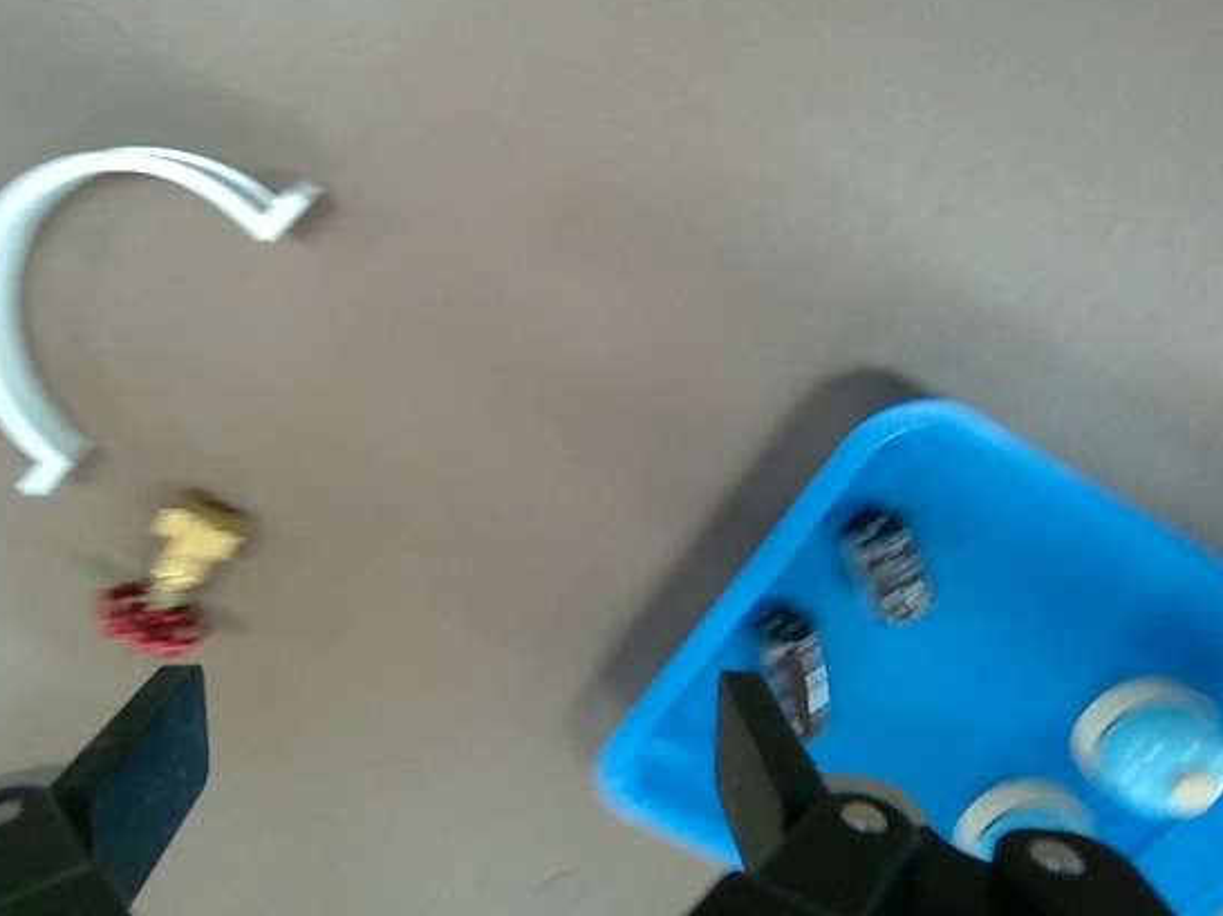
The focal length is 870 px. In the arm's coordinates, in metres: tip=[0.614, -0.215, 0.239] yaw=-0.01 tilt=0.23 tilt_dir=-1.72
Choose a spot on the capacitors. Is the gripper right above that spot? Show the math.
Capacitors: at (883, 565)
Going straight down, the gripper lands at: (509, 357)
Gap right in the picture ≈ 0.170 m
Gap up in the picture ≈ -0.094 m
Picture right, in the arm's axes = (cos(yaw), sin(yaw)) = (cos(-0.01), sin(-0.01)) = (1.000, -0.010)
Picture up, in the arm's axes = (-sin(yaw), cos(yaw)) = (0.010, 1.000)
Move = gap right * picture right + gap up * picture up = 0.170 * (1.000, -0.010) + (-0.094) * (0.010, 1.000) = (0.169, -0.096) m
New position = tip + move = (0.614, -0.215) + (0.169, -0.096) = (0.783, -0.311) m
Length of the move = sqrt(0.169^2 + (-0.096)^2) = 0.194 m
Lined up (within 0.02 m)? 0.194 >= 0.02, so no
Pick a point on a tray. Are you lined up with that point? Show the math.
Tray: at (1011, 581)
Going straight down, the gripper lands at: (509, 357)
Gap right in the picture ≈ 0.243 m
Gap up in the picture ≈ -0.117 m
Picture right, in the arm's axes = (cos(yaw), sin(yaw)) = (cos(-0.01), sin(-0.01)) = (1.000, -0.010)
Picture up, in the arm's axes = (-sin(yaw), cos(yaw)) = (0.010, 1.000)
Move = gap right * picture right + gap up * picture up = 0.243 * (1.000, -0.010) + (-0.117) * (0.010, 1.000) = (0.242, -0.119) m
New position = tip + move = (0.614, -0.215) + (0.242, -0.119) = (0.856, -0.334) m
Length of the move = sqrt(0.242^2 + (-0.119)^2) = 0.270 m
Lined up (within 0.02 m)? 0.270 >= 0.02, so no
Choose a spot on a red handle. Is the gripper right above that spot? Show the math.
Red handle: at (180, 572)
Going straight down, the gripper lands at: (509, 357)
Gap right in the picture ≈ -0.157 m
Gap up in the picture ≈ -0.097 m
Picture right, in the arm's axes = (cos(yaw), sin(yaw)) = (cos(-0.01), sin(-0.01)) = (1.000, -0.010)
Picture up, in the arm's axes = (-sin(yaw), cos(yaw)) = (0.010, 1.000)
Move = gap right * picture right + gap up * picture up = -0.157 * (1.000, -0.010) + (-0.097) * (0.010, 1.000) = (-0.158, -0.095) m
New position = tip + move = (0.614, -0.215) + (-0.158, -0.095) = (0.456, -0.310) m
Length of the move = sqrt((-0.158)^2 + (-0.095)^2) = 0.184 m
Lined up (within 0.02 m)? 0.184 >= 0.02, so no
